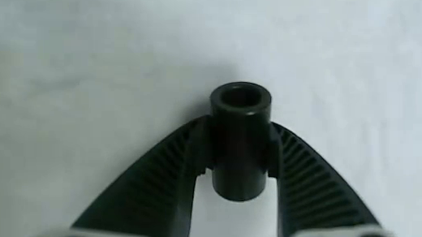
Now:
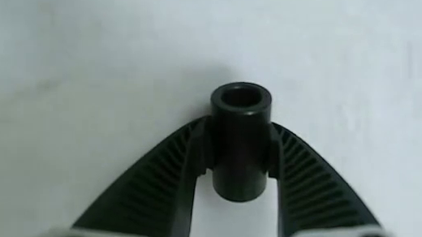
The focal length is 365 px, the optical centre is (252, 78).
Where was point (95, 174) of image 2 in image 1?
[115, 172]
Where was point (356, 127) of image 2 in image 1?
[383, 154]
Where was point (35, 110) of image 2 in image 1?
[61, 100]
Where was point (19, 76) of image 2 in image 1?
[49, 63]
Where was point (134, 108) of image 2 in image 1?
[164, 110]
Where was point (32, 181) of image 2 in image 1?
[50, 171]
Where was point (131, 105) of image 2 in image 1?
[161, 107]
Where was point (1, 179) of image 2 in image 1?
[16, 166]
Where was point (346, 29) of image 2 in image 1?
[387, 57]
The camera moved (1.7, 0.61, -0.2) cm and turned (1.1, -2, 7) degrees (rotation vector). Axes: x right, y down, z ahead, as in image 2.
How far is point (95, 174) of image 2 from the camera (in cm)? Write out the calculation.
In image 1: (115, 172)
Lens distortion: small
Corrected for the turn = (115, 172) rotated by (-1.1, 2, -7) degrees = (141, 193)
Disparity in x = 141 - 95 = 46 px
Pixels from centre = 141 - 252 = -111 px
Depth = (focal length · move right - pixels from centre · move ahead) / disparity = (365 · 1.7 - (-111) · (-0.2)) / 46 = (620.5 - 22.2) / 46 = 598.3 / 46 = 13.0 cm
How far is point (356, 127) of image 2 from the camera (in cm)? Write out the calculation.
In image 1: (383, 154)
Lens distortion: small
Corrected for the turn = (383, 154) rotated by (-1.1, 2, -7) degrees = (407, 145)
Disparity in x = 407 - 356 = 51 px
Pixels from centre = 407 - 252 = 155 px
Depth = (focal length · move right - pixels from centre · move ahead) / disparity = (365 · 1.7 - 155 · (-0.2)) / 51 = (620.5 - (-31)) / 51 = 651.5 / 51 = 12.8 cm
